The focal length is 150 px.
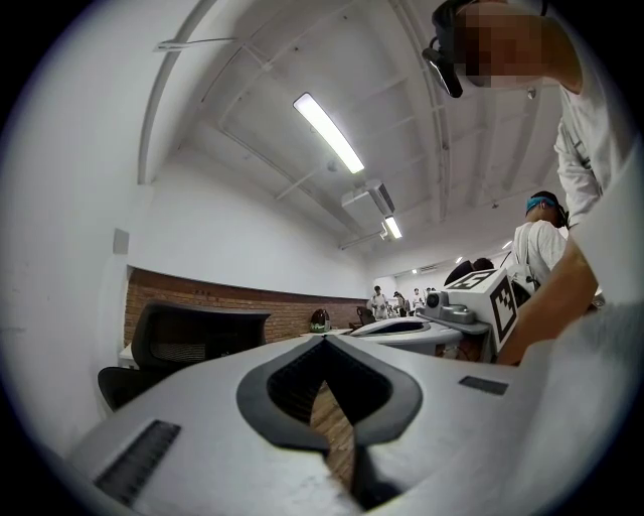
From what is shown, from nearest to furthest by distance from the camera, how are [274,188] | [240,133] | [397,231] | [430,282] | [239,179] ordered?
[240,133] < [239,179] < [274,188] < [397,231] < [430,282]

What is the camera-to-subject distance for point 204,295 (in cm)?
151.4

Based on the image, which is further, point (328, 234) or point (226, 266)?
point (328, 234)

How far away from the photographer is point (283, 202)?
9.533 ft

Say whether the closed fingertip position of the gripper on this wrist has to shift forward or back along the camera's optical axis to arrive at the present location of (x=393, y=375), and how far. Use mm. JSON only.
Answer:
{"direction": "back", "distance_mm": 59}

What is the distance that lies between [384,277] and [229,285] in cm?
531.1

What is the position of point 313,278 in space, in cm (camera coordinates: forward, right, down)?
(312.7, -22.2, 41.9)

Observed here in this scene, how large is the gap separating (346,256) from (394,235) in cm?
156.3

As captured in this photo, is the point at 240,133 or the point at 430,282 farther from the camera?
the point at 430,282

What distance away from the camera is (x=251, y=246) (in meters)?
2.115

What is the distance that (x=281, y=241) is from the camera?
2634 millimetres

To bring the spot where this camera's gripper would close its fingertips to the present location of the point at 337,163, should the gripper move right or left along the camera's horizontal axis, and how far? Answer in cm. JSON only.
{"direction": "right", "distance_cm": 18.8}

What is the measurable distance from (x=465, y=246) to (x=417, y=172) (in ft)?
9.830

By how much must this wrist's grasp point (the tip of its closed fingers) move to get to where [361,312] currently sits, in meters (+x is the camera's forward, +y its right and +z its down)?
(2.535, 0.681, 0.943)

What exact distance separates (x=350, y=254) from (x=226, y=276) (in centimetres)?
384.8

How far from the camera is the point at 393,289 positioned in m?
5.505

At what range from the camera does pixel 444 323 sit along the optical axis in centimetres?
12.9

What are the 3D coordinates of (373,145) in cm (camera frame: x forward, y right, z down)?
(218.3, 85.3, -194.2)

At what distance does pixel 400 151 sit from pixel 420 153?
43.0 cm

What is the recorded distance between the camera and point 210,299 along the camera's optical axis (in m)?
1.561

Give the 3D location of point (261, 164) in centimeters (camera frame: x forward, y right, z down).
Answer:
(209.9, -100.7, -150.3)

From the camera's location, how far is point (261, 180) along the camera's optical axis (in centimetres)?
240.0

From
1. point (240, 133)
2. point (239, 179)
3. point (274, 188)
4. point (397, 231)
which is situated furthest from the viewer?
point (397, 231)

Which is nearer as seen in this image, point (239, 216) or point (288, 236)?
point (239, 216)

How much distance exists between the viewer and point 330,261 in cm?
383.0

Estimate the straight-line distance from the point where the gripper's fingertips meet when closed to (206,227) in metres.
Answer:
2.161

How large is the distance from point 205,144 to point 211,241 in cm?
147.3
